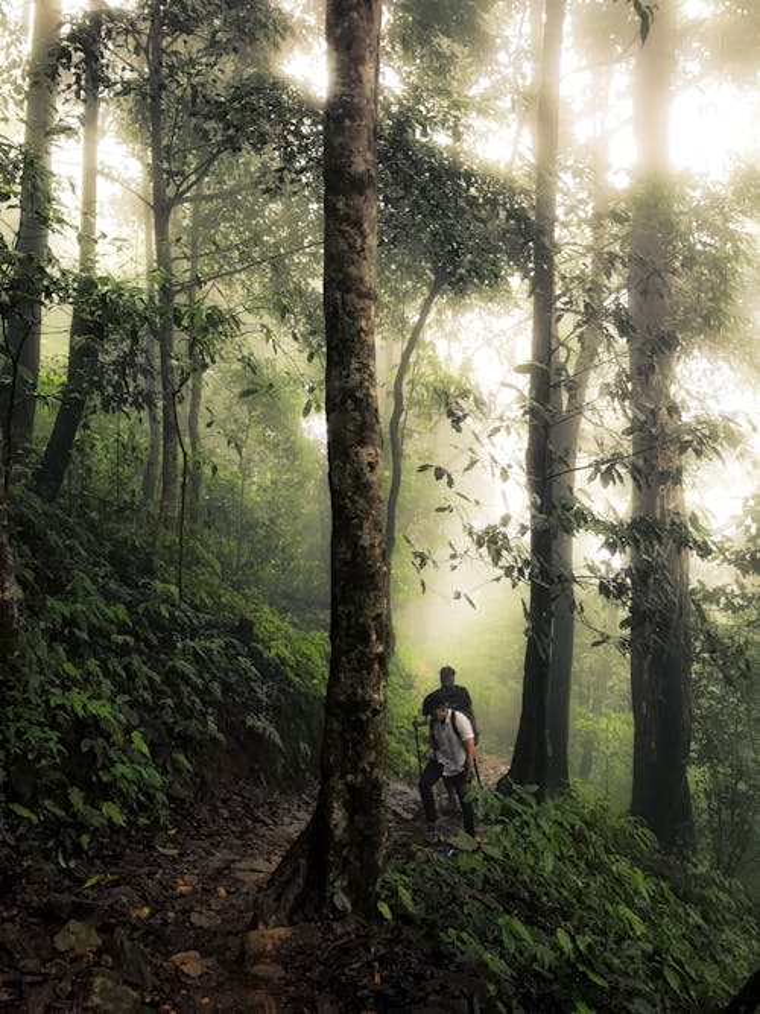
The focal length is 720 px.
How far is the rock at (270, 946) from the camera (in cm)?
401.6
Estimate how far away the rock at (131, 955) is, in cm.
373.6
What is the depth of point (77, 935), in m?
3.76
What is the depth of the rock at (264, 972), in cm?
382.7
